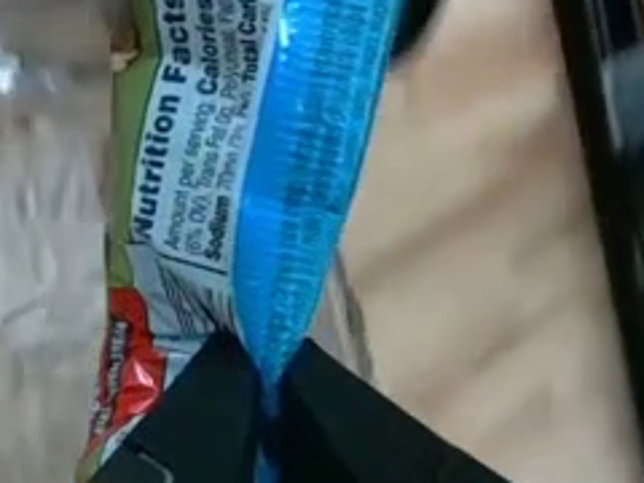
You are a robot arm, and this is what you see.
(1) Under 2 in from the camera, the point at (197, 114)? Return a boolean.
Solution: false
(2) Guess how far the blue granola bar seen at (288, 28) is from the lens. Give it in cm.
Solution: Roughly 9.7 cm.
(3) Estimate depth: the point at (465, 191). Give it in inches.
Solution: About 19.6 in from the camera.
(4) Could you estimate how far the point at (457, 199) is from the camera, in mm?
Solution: Somewhere near 492 mm.
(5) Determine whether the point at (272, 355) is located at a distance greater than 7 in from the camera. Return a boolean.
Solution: false
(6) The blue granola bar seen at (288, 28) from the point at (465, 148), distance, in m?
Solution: About 0.408 m.
